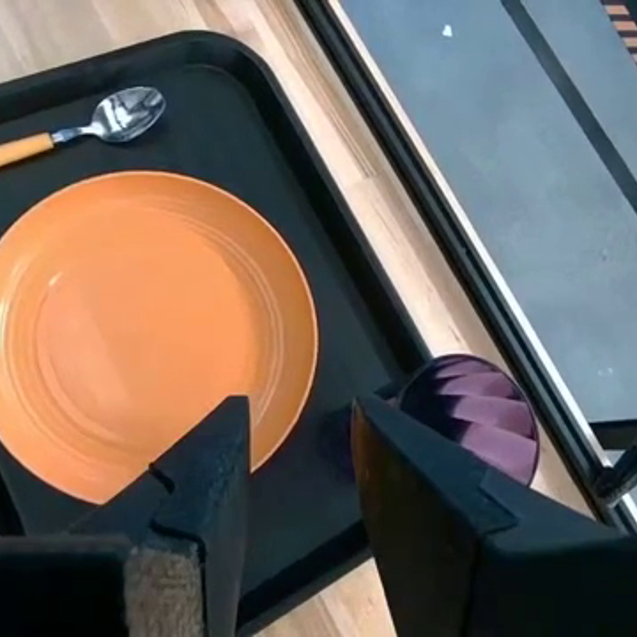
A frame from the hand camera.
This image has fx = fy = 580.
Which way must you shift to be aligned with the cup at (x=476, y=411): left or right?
The answer is right.

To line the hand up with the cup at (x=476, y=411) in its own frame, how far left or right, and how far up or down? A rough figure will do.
Shift 12 centimetres to the right and 12 centimetres down.

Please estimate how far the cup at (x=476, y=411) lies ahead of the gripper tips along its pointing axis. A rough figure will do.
It's 20 centimetres.

